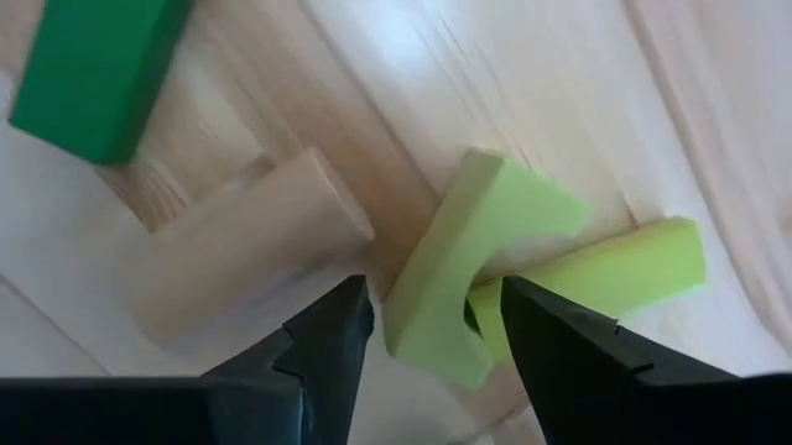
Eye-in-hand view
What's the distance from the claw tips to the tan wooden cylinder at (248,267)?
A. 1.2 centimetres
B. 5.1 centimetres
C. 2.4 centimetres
B
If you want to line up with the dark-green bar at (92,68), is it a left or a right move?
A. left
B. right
A
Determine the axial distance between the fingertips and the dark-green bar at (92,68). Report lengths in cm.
0.9 centimetres
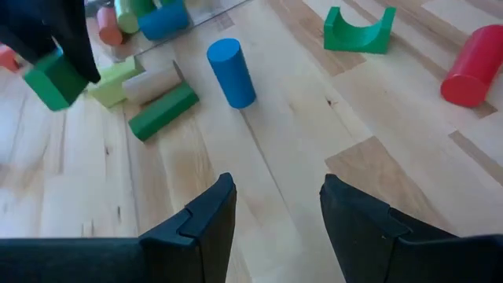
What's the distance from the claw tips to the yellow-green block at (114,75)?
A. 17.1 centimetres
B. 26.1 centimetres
B
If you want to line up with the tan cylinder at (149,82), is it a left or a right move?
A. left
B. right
A
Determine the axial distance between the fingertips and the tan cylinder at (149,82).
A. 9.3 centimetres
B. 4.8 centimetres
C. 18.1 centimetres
C
